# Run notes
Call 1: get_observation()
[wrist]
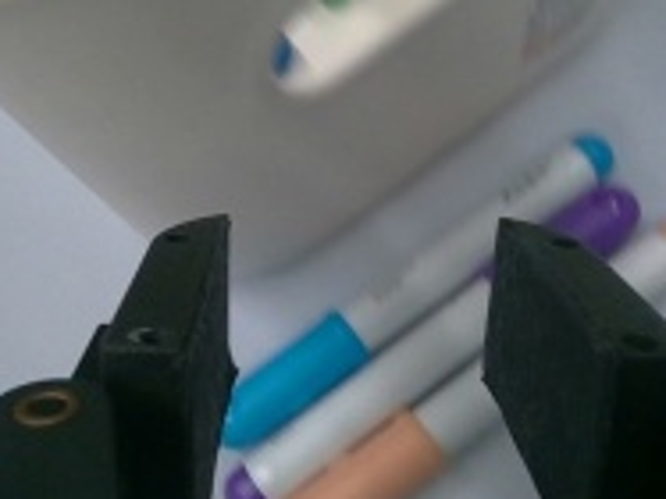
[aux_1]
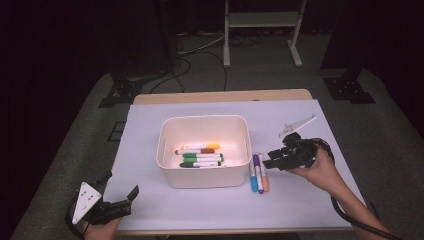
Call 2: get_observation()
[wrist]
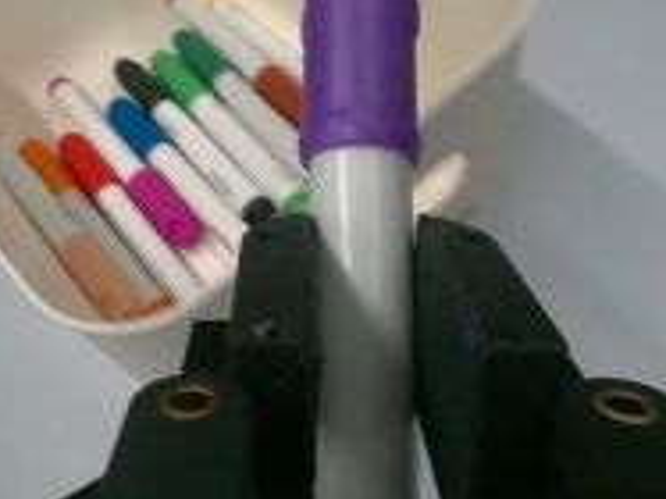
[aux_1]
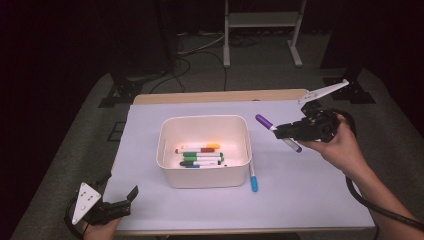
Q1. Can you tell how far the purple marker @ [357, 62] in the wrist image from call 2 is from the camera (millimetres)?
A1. ~107 mm.

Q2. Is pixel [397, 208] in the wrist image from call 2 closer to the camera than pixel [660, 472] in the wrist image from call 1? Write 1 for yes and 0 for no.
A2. 0

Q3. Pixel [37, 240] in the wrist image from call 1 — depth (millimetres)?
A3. ~250 mm.

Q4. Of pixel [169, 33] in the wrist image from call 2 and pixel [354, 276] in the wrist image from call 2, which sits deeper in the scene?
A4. Pixel [169, 33] in the wrist image from call 2.

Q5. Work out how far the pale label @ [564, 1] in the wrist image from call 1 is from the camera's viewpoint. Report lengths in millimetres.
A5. ~196 mm.

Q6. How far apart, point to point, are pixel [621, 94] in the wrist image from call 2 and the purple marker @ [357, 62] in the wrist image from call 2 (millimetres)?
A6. ~308 mm.

